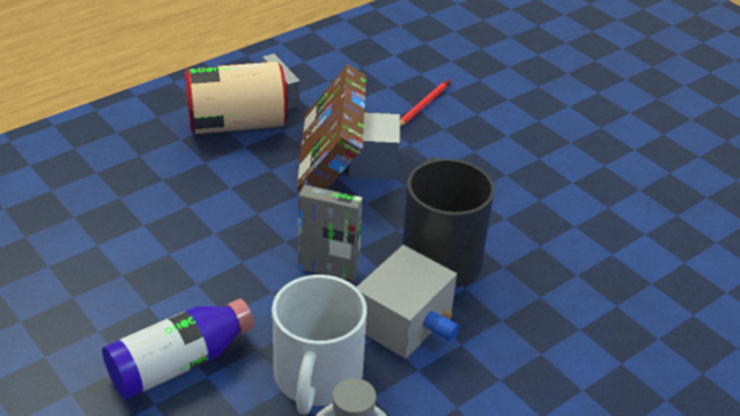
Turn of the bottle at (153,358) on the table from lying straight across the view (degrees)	35
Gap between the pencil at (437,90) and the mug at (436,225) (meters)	0.150
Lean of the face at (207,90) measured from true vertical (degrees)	52
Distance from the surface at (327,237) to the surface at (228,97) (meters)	0.245
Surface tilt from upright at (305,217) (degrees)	0
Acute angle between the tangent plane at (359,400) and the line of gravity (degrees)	90
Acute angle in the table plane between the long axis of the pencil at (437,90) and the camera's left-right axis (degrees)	56
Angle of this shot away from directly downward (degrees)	49
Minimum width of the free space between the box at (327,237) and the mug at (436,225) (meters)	0.045
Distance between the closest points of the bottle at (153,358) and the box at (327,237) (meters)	0.091
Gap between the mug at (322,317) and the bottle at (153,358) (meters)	0.027
